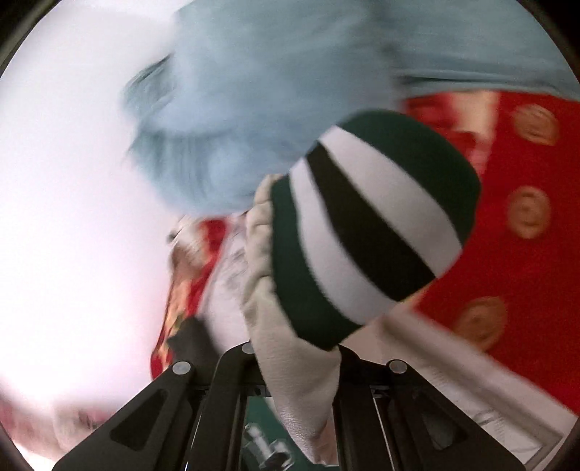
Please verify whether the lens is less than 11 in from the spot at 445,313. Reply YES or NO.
YES

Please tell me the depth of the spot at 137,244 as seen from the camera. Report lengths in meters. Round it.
0.90 m

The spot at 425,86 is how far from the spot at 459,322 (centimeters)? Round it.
28 cm

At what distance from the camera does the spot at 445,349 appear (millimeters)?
143 mm

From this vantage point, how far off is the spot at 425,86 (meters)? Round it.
0.19 m

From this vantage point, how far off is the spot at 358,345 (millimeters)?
211 mm

